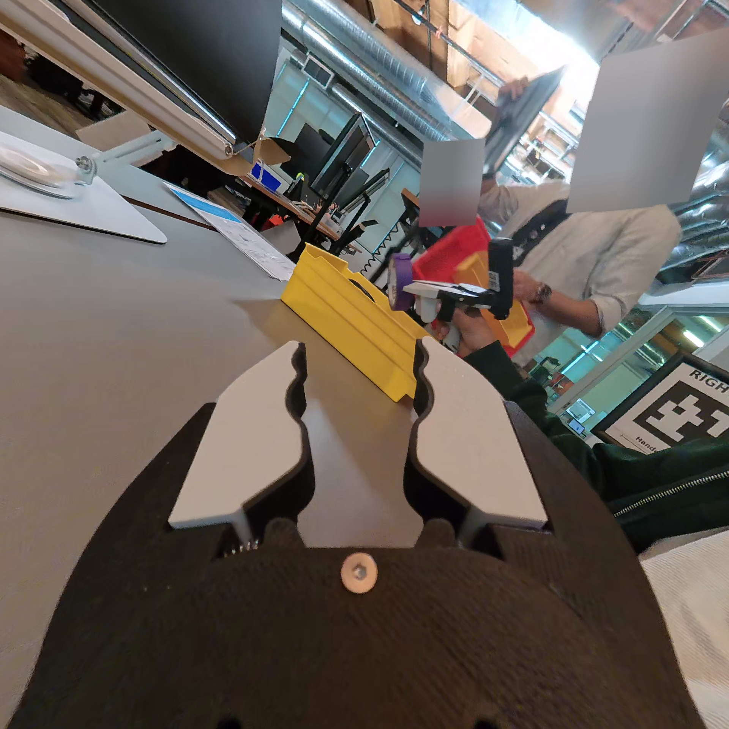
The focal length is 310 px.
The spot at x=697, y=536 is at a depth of 12 inches.
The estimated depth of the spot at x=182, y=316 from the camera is 12 inches.
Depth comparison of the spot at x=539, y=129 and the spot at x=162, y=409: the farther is the spot at x=539, y=129.
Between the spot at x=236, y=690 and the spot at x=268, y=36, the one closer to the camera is the spot at x=236, y=690.
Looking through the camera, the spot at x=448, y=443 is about 3 inches away.
